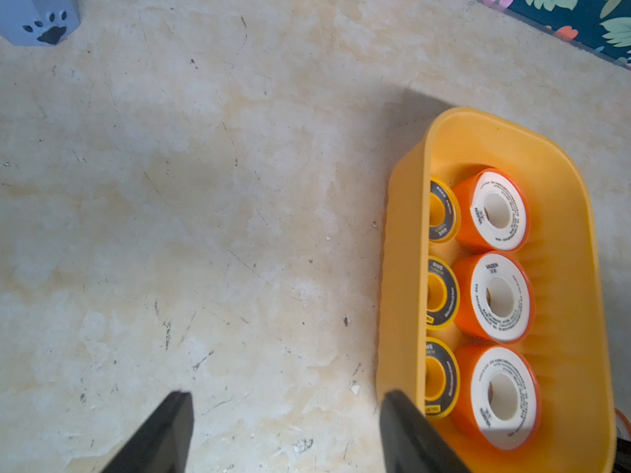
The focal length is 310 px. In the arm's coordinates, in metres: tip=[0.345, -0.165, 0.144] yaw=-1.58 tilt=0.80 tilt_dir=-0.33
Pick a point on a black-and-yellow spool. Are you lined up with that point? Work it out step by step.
Black-and-yellow spool: at (442, 305)
Where the gripper would land, going straight down: (234, 361)
Gap right in the image ≈ 0.158 m
Gap up in the image ≈ 0.033 m
Image right, in the arm's axes = (cos(yaw), sin(yaw)) = (cos(-1.58), sin(-1.58)) = (-0.009, -1.000)
Image up, in the arm's axes = (-sin(yaw), cos(yaw)) = (1.000, -0.009)
Move = gap right * image right + gap up * image up = 0.158 * (-0.009, -1.000) + 0.033 * (1.000, -0.009) = (0.032, -0.158) m
Target = tip + move = (0.345, -0.165) + (0.032, -0.158) = (0.377, -0.323) m
Length of the move = sqrt(0.032^2 + (-0.158)^2) = 0.161 m
Lined up (within 0.02 m)? 0.161 >= 0.02, so no
